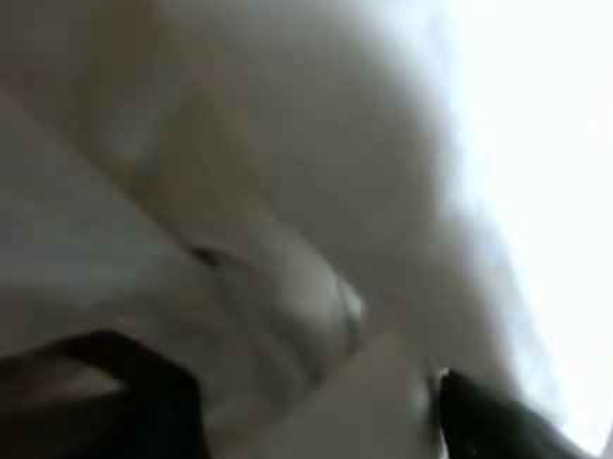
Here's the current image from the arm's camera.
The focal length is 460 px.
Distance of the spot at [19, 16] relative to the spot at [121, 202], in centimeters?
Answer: About 2.8 cm apart.
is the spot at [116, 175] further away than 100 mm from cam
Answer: No
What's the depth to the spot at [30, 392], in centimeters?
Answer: Depth: 7.5 cm.
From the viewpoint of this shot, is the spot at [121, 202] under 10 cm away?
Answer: Yes
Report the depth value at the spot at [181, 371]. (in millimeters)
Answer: Maybe 84 mm.
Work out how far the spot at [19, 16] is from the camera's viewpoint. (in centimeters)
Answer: It's 6.1 cm away.
